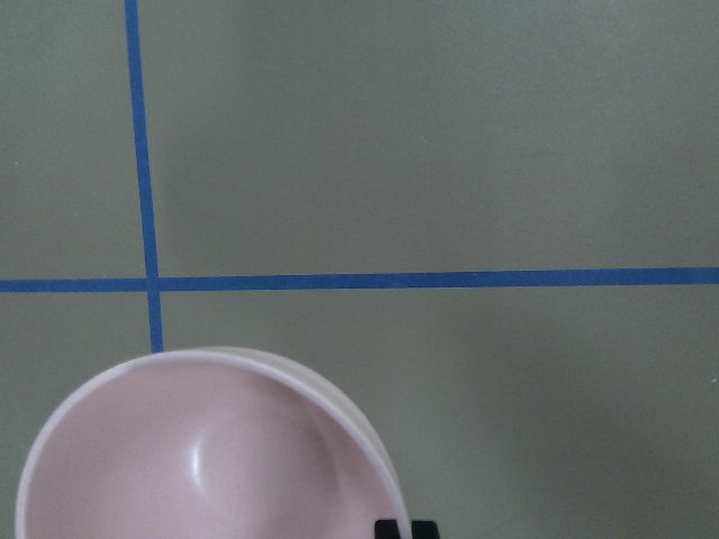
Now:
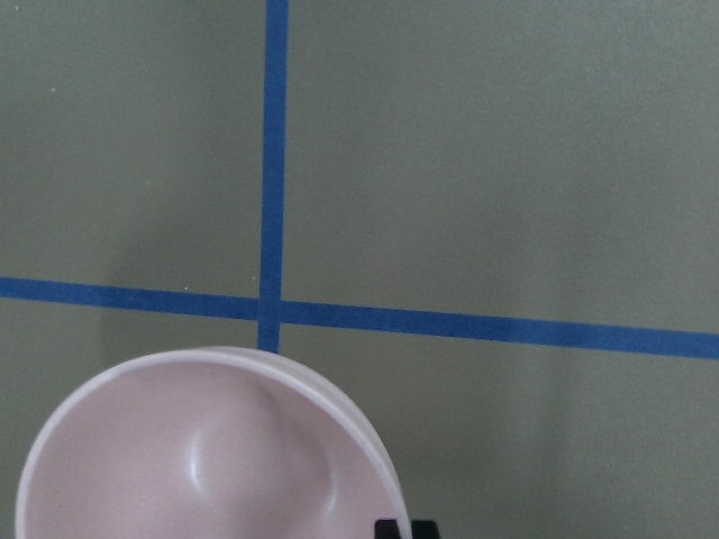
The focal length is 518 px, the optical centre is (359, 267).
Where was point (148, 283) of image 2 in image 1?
[83, 275]
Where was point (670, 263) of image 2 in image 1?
[367, 234]
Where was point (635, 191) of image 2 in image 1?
[344, 194]
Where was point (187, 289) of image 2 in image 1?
[105, 276]
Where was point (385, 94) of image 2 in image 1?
[203, 149]
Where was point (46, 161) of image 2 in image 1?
[17, 206]
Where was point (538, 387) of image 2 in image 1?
[305, 315]
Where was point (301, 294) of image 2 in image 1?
[169, 273]
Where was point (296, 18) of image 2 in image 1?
[148, 108]
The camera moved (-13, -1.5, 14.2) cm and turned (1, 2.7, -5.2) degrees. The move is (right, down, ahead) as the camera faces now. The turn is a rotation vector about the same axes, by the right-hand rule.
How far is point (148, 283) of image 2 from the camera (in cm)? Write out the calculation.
Match in image 1: (83, 275)
Lens distortion: small
With the camera's turn undone = (83, 275) rotated by (-1, -2.7, 5.2) degrees = (51, 258)
Parallax in x = 51 − 148 = -97 px
Pixels from centre = 51 − 359 = -308 px
Depth = (focal length × move right − pixels from centre × move ahead) ÷ parallax = (518 × (-13) − (-308) × 14.2) ÷ (-97) = (-6734 − (-4373.6)) ÷ (-97) = -2360.4 ÷ (-97) = 24.3 cm
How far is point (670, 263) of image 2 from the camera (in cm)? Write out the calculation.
Match in image 1: (367, 234)
Lens distortion: small
With the camera's turn undone = (367, 234) rotated by (-1, -2.7, 5.2) degrees = (345, 243)
Parallax in x = 345 − 670 = -325 px
Pixels from centre = 345 − 359 = -14 px
Depth = (focal length × move right − pixels from centre × move ahead) ÷ parallax = (518 × (-13) − (-14) × 14.2) ÷ (-325) = (-6734 − (-198.8)) ÷ (-325) = -6535.2 ÷ (-325) = 20.1 cm
